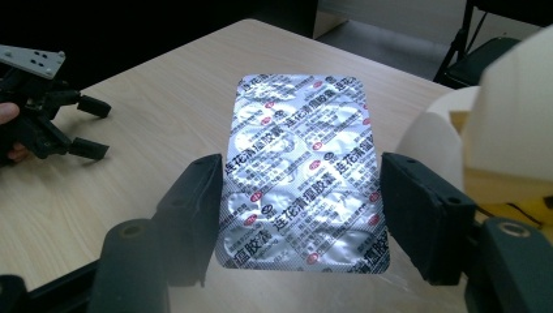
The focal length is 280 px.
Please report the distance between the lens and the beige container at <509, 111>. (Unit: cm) 11 cm.
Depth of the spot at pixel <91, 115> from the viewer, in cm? 45 cm.
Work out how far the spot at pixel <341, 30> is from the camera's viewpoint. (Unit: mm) 2093 mm.
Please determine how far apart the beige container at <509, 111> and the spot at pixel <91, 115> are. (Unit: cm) 51 cm.
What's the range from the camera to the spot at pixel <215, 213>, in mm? 81 mm.
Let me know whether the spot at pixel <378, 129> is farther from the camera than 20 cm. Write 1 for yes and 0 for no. 1
